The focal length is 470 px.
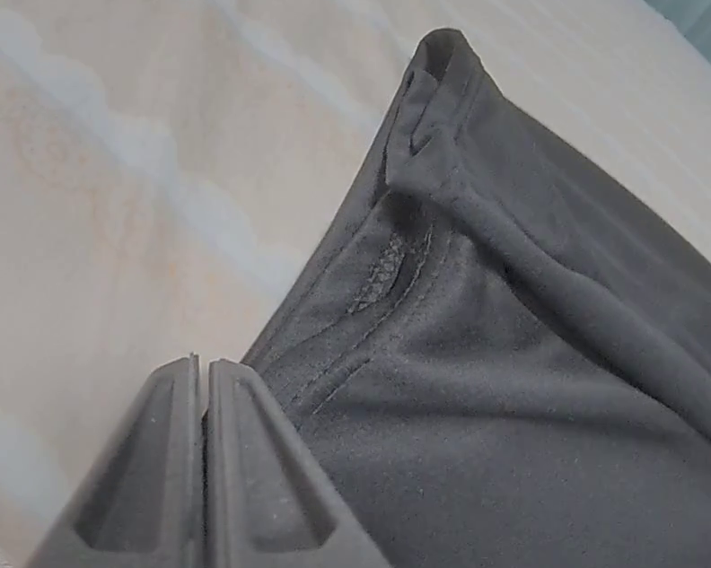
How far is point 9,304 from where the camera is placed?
3.16 inches

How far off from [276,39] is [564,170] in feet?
0.456

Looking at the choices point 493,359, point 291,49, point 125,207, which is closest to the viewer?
point 125,207

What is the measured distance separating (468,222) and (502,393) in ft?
0.169

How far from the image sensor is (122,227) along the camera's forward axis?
10.1 cm

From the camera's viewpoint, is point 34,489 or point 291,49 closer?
point 34,489

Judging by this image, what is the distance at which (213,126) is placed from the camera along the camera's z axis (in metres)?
0.127

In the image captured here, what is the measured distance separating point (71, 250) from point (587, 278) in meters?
0.164

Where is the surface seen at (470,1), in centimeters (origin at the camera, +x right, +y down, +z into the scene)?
(9.1, -18.5, 29.1)

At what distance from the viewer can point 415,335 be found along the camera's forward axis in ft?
0.416

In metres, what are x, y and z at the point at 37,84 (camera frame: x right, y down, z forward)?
(-0.085, -0.051, 0.098)

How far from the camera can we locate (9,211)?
0.280ft

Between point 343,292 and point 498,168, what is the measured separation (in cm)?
8.8

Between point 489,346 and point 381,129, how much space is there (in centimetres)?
8.2

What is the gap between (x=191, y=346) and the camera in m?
0.101

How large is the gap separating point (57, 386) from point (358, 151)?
0.385 feet

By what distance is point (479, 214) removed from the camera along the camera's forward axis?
152 millimetres

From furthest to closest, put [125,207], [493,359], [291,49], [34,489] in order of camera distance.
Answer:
1. [291,49]
2. [493,359]
3. [125,207]
4. [34,489]

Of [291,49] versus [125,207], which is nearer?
[125,207]

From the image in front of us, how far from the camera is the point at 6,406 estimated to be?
0.076 m

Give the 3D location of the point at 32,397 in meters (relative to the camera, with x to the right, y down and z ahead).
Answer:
(-0.059, 0.026, 0.079)

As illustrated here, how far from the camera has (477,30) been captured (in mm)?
270

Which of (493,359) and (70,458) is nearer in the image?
(70,458)
